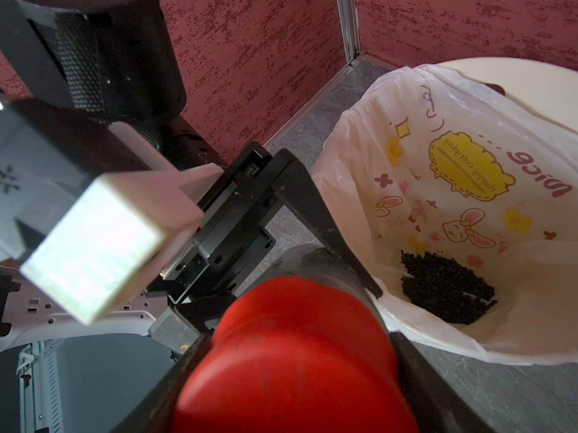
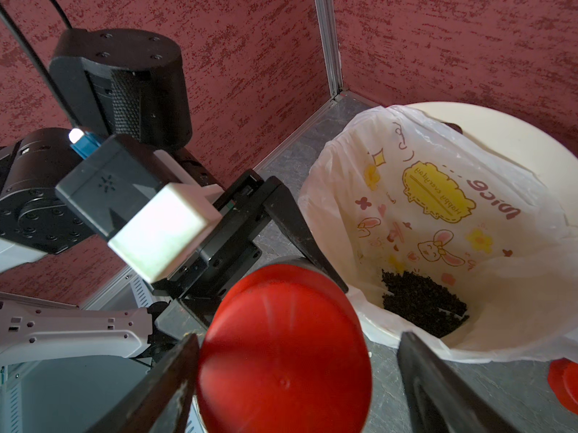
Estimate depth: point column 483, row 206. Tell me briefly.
About 30.6 cm from the camera.
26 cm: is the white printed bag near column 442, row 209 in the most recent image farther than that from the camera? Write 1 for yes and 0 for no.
1
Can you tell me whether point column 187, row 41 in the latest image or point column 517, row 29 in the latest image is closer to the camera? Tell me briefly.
Point column 517, row 29 in the latest image, I think.
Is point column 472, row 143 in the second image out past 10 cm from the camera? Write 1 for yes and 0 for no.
1
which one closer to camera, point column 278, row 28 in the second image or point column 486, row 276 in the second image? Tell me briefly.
Point column 486, row 276 in the second image, I think.
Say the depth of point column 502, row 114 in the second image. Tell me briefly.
Maybe 25.4 cm.
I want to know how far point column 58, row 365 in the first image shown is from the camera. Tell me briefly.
Close to 68.3 cm.
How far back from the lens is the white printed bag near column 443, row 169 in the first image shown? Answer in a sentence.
The camera is 31.3 cm from the white printed bag near column 443, row 169 in the first image shown.
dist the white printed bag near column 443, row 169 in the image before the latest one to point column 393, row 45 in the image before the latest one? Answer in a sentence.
It comes to 49.7 cm.
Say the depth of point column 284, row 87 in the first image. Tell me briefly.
70.0 cm, roughly.
